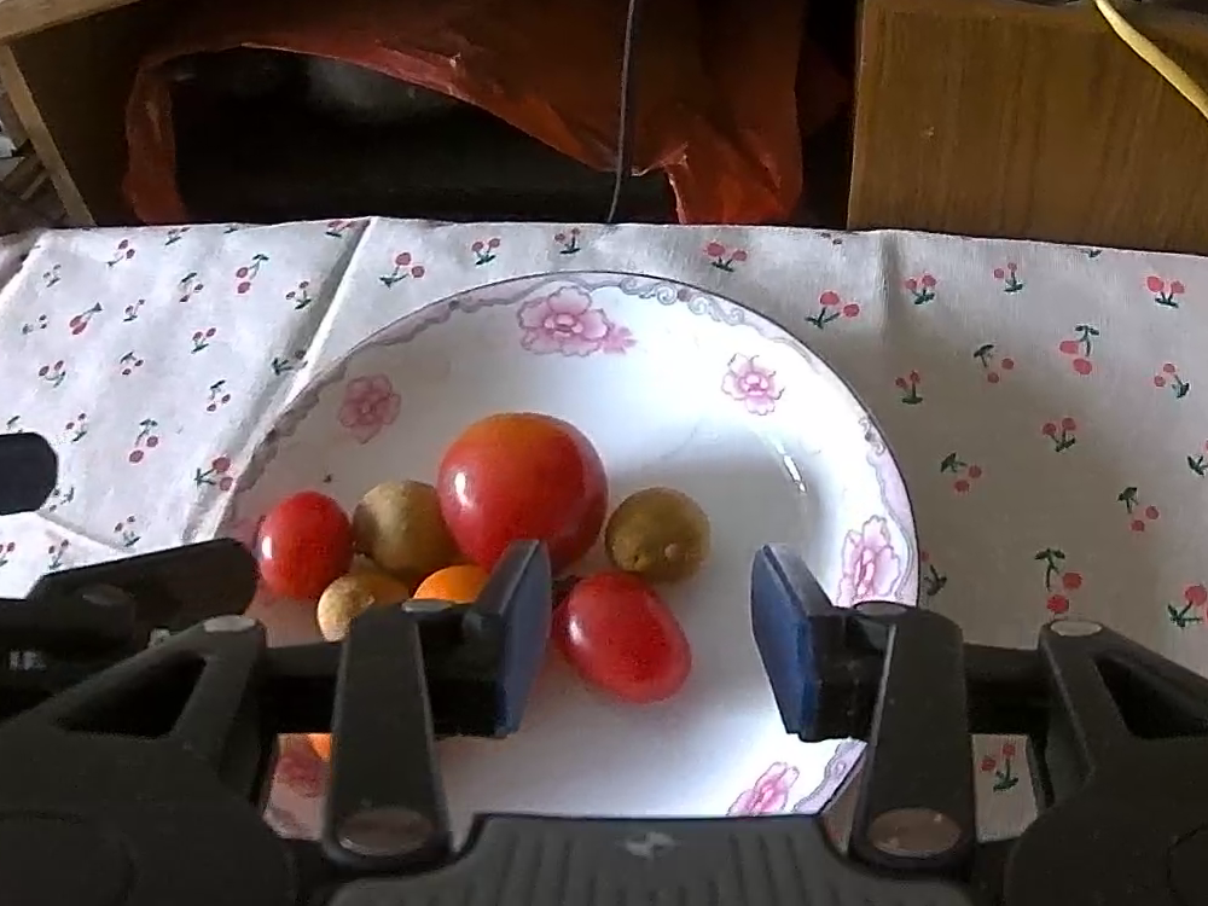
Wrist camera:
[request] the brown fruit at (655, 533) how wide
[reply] ~2.5 centimetres.
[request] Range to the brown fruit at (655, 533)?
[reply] ~21.2 centimetres.
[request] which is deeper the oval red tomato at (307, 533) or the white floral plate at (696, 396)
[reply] The white floral plate.
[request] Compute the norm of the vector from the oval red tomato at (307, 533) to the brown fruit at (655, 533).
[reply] ~8.9 centimetres.
